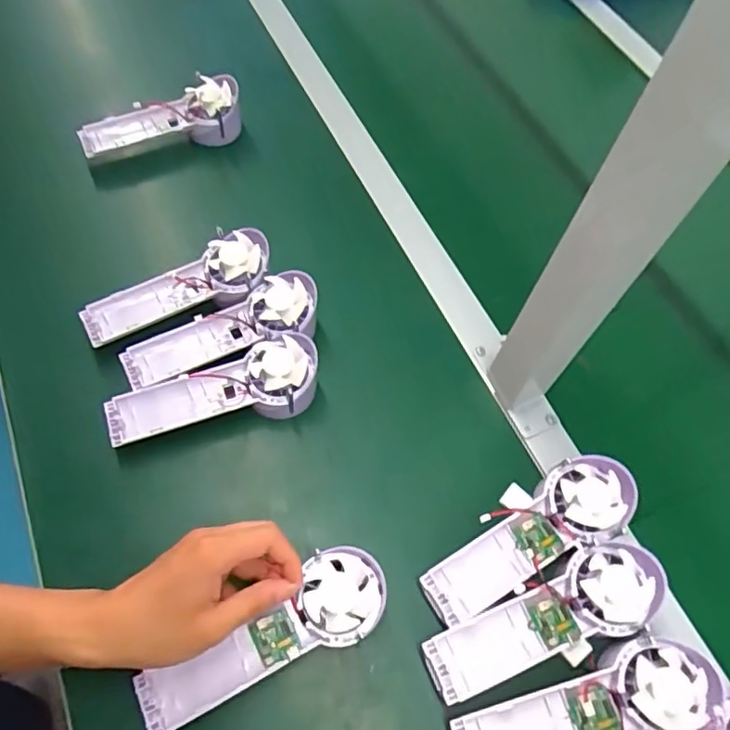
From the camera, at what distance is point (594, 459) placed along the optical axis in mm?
474

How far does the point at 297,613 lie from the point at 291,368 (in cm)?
18.5

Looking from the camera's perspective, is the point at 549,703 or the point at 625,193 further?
the point at 549,703

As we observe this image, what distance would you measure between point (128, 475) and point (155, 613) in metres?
0.165

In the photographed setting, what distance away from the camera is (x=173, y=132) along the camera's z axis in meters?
0.636

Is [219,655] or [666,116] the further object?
[219,655]

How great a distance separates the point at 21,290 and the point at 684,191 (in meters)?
0.616

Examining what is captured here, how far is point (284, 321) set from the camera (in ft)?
1.693

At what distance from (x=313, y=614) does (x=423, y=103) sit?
136.6 centimetres

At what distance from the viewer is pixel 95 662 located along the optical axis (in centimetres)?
36.0

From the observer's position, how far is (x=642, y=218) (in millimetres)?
360

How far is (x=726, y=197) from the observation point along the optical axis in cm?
66.6

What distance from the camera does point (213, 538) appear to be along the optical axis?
1.278 ft

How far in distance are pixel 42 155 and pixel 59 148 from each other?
20 millimetres

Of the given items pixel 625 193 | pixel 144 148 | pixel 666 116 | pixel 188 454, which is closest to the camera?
pixel 666 116

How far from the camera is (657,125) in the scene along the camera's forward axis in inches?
12.17

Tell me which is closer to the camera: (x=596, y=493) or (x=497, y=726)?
(x=497, y=726)

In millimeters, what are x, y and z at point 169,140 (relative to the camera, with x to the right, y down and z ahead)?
(-212, -243, 638)

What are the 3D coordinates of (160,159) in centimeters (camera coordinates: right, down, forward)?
(-22.2, -22.4, 64.1)

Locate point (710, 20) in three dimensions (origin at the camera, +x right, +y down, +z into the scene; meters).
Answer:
(0.149, -0.148, 0.261)

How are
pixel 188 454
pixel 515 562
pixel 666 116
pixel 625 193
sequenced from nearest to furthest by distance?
pixel 666 116
pixel 625 193
pixel 515 562
pixel 188 454

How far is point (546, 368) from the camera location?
0.504 metres

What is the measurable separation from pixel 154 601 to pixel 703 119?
15.85 inches
